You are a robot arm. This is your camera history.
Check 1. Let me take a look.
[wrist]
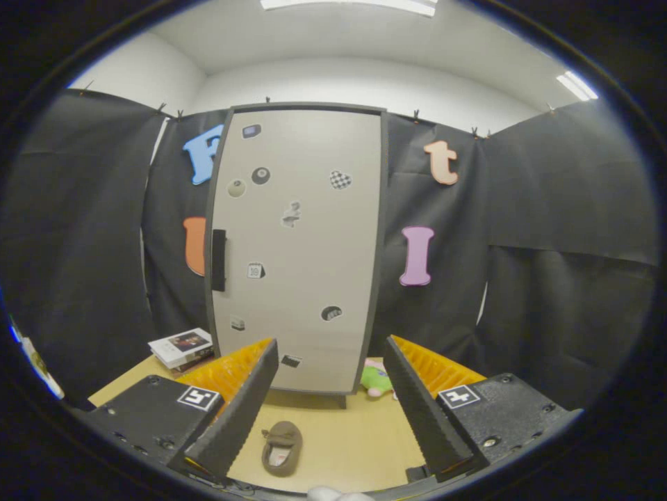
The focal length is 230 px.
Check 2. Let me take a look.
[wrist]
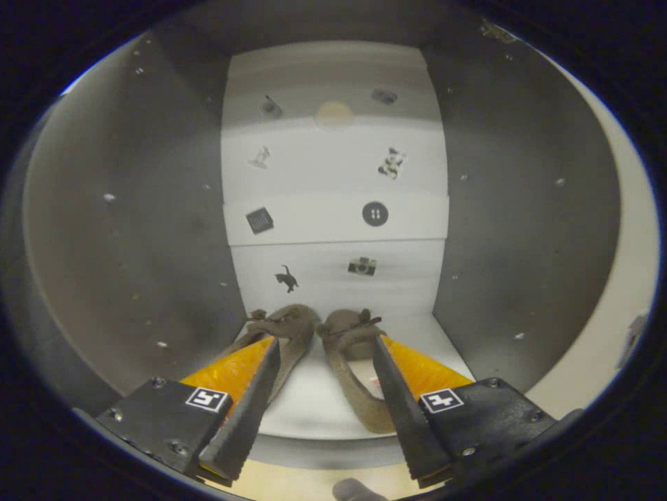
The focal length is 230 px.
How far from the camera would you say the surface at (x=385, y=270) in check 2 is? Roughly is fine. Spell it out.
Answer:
fourteen inches
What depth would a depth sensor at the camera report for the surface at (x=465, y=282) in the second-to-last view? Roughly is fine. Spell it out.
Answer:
forty-one inches
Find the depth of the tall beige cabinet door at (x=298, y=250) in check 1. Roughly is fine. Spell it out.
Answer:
eighteen inches
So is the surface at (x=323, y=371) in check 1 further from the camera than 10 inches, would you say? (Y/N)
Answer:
Y
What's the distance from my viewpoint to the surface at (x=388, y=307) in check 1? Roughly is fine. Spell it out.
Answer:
forty-one inches
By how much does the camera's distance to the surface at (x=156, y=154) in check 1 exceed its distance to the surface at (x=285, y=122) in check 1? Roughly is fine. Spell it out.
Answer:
seventeen inches
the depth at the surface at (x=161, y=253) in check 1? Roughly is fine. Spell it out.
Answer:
thirty-five inches
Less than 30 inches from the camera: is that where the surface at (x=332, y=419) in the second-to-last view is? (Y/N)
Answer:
Y
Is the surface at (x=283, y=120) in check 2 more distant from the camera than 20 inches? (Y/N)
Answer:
N
